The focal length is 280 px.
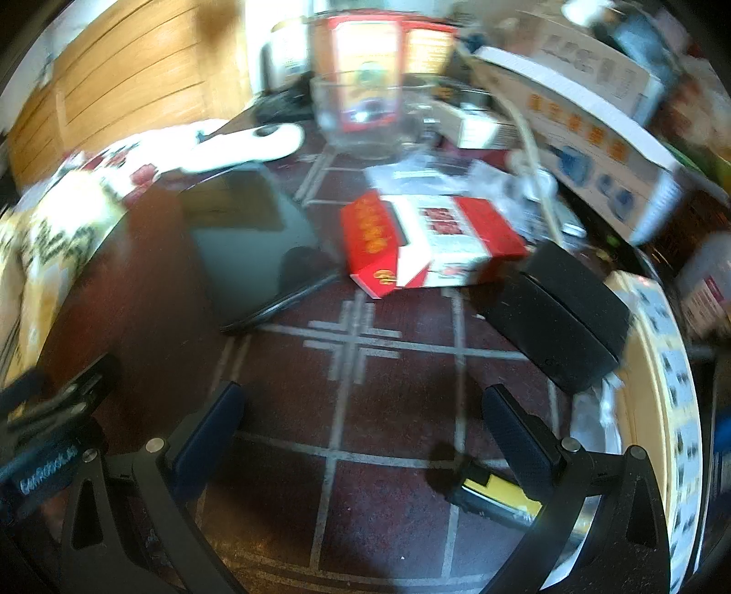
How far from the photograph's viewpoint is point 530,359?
141 millimetres

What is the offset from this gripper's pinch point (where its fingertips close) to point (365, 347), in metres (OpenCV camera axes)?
(-0.001, -0.013, 0.018)

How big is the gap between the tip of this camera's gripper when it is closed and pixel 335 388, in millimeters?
18

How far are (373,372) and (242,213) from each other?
0.16 metres

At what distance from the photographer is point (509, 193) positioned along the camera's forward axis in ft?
0.66

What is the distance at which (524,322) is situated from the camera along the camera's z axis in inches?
5.16

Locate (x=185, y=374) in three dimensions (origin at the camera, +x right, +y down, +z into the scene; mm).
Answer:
(-103, 42, 132)

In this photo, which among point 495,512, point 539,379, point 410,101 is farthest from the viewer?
point 410,101

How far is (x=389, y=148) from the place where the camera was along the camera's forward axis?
0.24 metres

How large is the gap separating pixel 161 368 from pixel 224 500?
8.7 cm

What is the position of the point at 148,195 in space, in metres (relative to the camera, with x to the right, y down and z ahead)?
(-0.266, -0.131, 0.247)

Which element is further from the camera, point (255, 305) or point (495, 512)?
point (255, 305)

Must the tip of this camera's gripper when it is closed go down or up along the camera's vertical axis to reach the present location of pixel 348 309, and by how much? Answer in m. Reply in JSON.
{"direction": "up", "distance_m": 0.033}

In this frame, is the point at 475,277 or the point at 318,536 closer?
the point at 318,536

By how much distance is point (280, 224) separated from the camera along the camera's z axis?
0.626 feet

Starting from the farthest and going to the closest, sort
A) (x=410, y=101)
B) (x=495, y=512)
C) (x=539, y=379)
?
(x=410, y=101) > (x=539, y=379) > (x=495, y=512)

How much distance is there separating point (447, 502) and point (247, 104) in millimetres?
687

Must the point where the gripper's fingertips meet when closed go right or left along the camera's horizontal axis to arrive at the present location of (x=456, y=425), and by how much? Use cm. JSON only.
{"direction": "right", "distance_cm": 4.4}

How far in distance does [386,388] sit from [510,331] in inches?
3.03

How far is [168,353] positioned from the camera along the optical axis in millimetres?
139

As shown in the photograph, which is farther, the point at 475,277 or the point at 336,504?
the point at 475,277

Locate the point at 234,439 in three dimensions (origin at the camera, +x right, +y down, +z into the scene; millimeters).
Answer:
(-64, 68, 115)

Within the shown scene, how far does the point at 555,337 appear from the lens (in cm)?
11.8

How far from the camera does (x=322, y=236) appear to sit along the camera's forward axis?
0.605 ft

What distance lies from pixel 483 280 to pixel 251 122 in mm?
452

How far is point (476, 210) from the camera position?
6.71 inches

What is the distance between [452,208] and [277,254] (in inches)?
4.66
